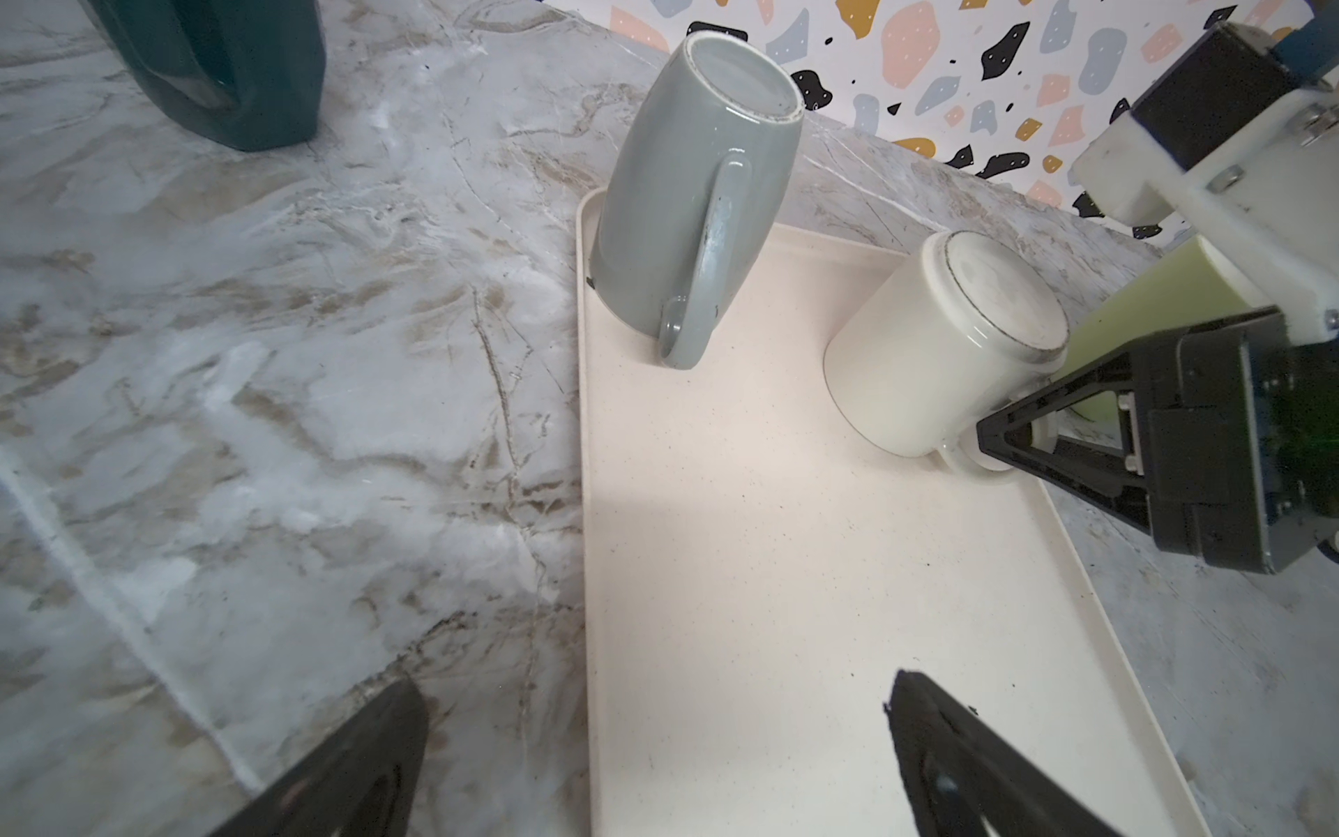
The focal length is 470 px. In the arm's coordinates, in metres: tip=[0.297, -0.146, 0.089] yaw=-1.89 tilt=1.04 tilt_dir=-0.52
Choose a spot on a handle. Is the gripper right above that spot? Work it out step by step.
Handle: pixel (690, 315)
Going straight down, the gripper lands at: (590, 715)
Gap right in the image ≈ 0.022 m
Gap up in the image ≈ 0.133 m
Image right, in the arm's axes = (cos(yaw), sin(yaw)) = (cos(-1.89), sin(-1.89)) = (-0.314, -0.949)
Image up, in the arm's axes = (-sin(yaw), cos(yaw)) = (0.949, -0.314)
Move = gap right × image right + gap up × image up = 0.022 × (-0.314, -0.949) + 0.133 × (0.949, -0.314) = (0.119, -0.063) m
Goal = tip + move = (0.297, -0.146) + (0.119, -0.063) = (0.416, -0.209) m
Length of the move = √(0.119² + (-0.063)²) = 0.135 m
Lined up (within 0.02 m)? 0.135 ≥ 0.02, so no
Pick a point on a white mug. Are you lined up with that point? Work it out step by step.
White mug: pixel (955, 338)
Going straight down, the gripper lands at: (590, 715)
Gap right in the image ≈ 0.139 m
Gap up in the image ≈ 0.134 m
Image right, in the arm's axes = (cos(yaw), sin(yaw)) = (cos(-1.89), sin(-1.89)) = (-0.314, -0.949)
Image up, in the arm's axes = (-sin(yaw), cos(yaw)) = (0.949, -0.314)
Move = gap right × image right + gap up × image up = 0.139 × (-0.314, -0.949) + 0.134 × (0.949, -0.314) = (0.084, -0.174) m
Goal = tip + move = (0.297, -0.146) + (0.084, -0.174) = (0.381, -0.320) m
Length of the move = √(0.084² + (-0.174)²) = 0.193 m
Lined up (within 0.02 m)? 0.193 ≥ 0.02, so no
